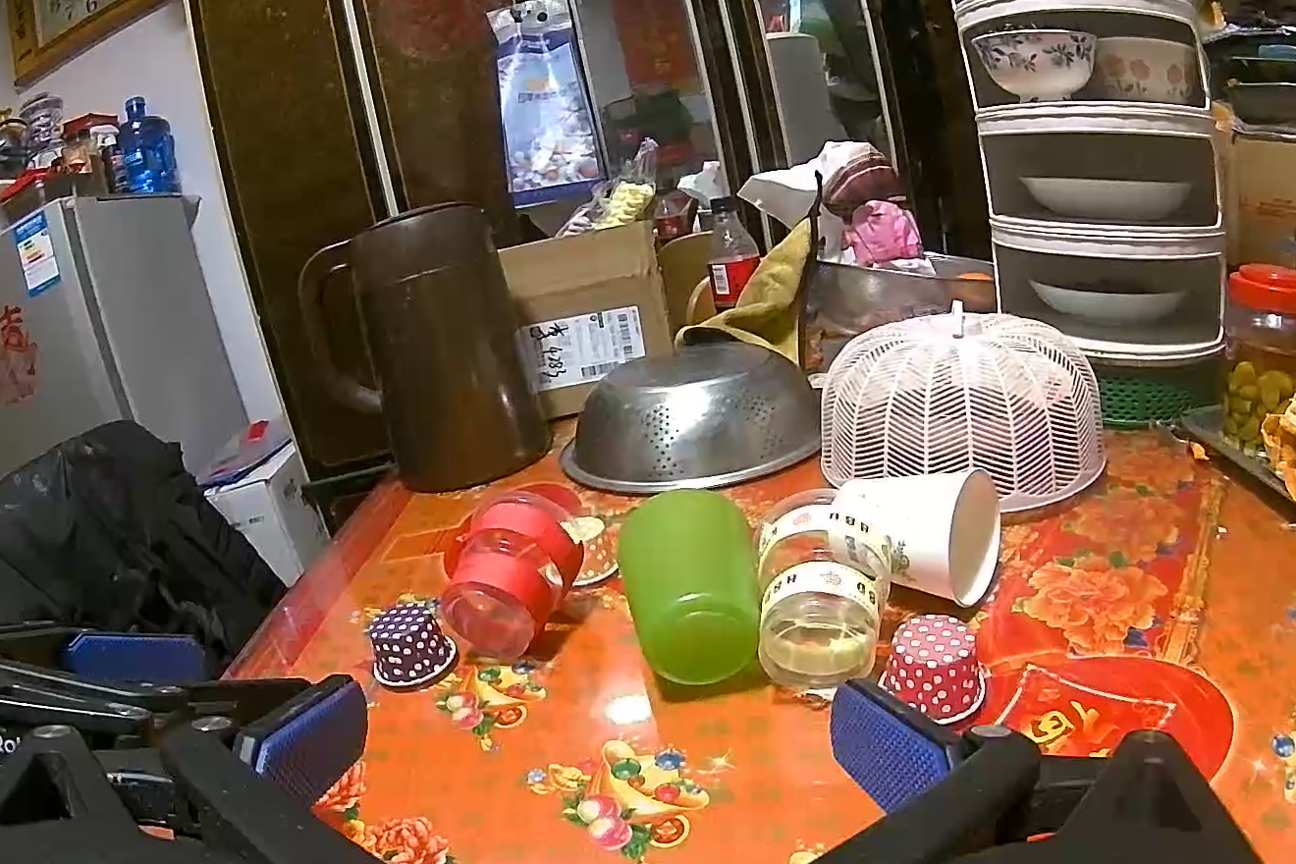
(1) Quick check: is the green cup near (688, 560) narrow enough for fingers that open to 1.9 inches? Format: JSON
Solution: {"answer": false}
(2) Within the camera frame, is the green cup near (688, 560) situated up or down from the metal colander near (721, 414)? Format: JSON
Solution: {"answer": "down"}
(3) Toward the brown jug: does the green cup near (688, 560) go closer to the camera or farther from the camera? Format: JSON
Solution: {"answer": "farther"}
(4) What is the depth of the metal colander relative to the green cup near (688, 560), as seen from the camera: farther or closer? Format: JSON
Solution: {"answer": "farther"}
(5) Which way must the white paper cup near (945, 524) move to be centred horizontally in the photo, right or left? Format: JSON
Solution: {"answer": "left"}
